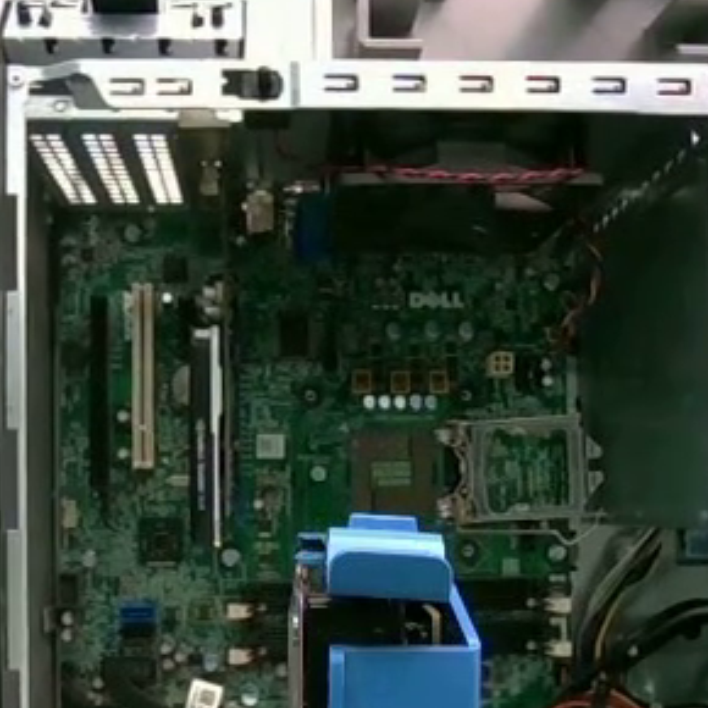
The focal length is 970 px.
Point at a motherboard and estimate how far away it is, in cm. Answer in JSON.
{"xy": [267, 384], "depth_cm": 46.1}
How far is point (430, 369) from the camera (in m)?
0.464
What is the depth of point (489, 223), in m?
0.380
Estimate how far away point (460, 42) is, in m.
0.482
